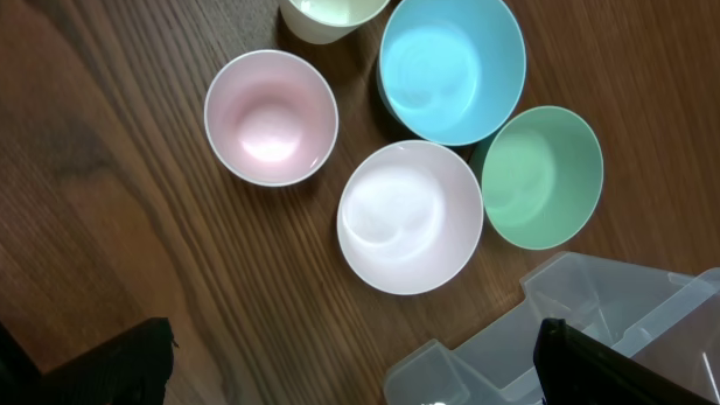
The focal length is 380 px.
Okay, how far behind the spot at column 219, row 154 does the spot at column 582, row 191 sit?
Answer:
12.5 centimetres
Find the depth of the spot at column 272, row 146.
Answer:
29.8 centimetres
For this image, determine the depth of the spot at column 708, row 200.
Answer:
42.9 centimetres
For the log: distance between the spot at column 666, row 288 and the spot at column 55, row 92?
Answer:
45.5 centimetres
I'd like to know the distance between the spot at column 582, row 191 and the spot at column 272, row 146.
Answer:
27.4 centimetres
